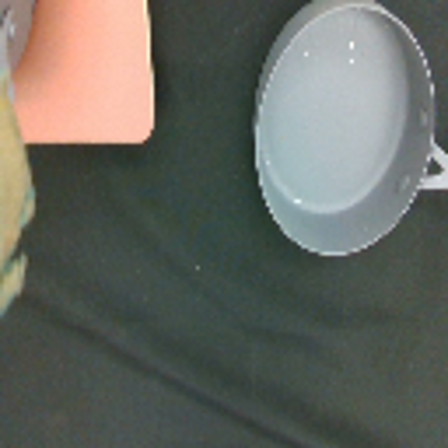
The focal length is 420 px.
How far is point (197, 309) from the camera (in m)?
0.35
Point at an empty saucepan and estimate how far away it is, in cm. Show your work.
Location: (341, 124)
Edges: (257, 127), (432, 127)
Apparent size = 432 - 257 = 175 px
True size: about 11.6 cm
Distance from the camera = focal length * true size / apparent size = 420 * 11.6 / 175 = 27.8 cm
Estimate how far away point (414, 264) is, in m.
0.34
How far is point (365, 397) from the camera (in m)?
0.38
